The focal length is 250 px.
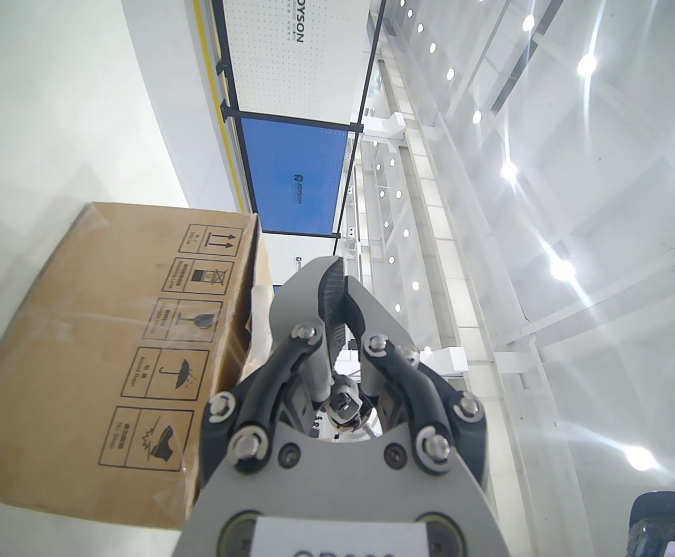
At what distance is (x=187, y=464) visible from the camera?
14.1cm

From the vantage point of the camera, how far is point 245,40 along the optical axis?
166.5cm

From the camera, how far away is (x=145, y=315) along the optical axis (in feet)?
0.58

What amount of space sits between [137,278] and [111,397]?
86 millimetres

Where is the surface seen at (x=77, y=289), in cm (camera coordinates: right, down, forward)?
(-20.0, 0.8, 17.7)

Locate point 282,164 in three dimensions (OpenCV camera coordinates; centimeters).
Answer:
(-60.6, -113.3, 246.3)

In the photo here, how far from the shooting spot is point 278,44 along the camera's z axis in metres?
1.69

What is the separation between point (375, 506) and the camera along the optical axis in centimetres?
5.0

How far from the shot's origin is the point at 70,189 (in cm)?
20.7

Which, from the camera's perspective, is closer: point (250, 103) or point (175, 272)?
point (175, 272)

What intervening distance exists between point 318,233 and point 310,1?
2.12 metres

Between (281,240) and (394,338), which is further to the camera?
(281,240)

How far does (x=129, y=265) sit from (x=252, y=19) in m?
2.25

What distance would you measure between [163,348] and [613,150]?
3.89 meters

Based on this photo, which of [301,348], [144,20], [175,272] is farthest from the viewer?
[144,20]

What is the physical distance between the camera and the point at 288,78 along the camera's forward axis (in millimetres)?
1861

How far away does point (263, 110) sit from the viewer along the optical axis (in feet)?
6.73

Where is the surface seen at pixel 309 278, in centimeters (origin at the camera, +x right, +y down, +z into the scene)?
(-1.5, 0.0, 11.1)

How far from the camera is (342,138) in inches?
87.63

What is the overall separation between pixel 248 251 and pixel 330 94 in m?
2.24

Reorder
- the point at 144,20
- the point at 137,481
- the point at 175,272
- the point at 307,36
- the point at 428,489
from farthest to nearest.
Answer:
the point at 307,36 > the point at 144,20 > the point at 175,272 > the point at 137,481 > the point at 428,489

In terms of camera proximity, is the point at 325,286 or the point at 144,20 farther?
the point at 144,20

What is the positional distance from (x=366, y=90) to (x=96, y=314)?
2.35 meters
